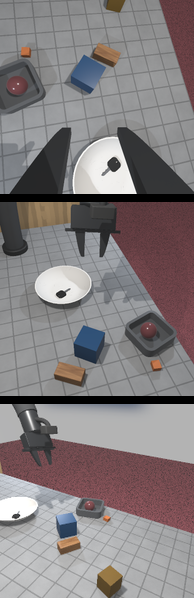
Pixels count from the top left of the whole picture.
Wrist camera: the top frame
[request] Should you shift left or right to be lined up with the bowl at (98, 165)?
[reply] right
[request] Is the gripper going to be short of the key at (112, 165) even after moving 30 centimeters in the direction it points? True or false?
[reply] False.
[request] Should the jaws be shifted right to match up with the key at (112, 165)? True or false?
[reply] True.
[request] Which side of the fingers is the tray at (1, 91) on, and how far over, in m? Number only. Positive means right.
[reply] -0.205
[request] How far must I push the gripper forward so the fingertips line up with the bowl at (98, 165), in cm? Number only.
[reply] 12.6
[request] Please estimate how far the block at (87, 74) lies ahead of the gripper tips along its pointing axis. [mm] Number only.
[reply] 183
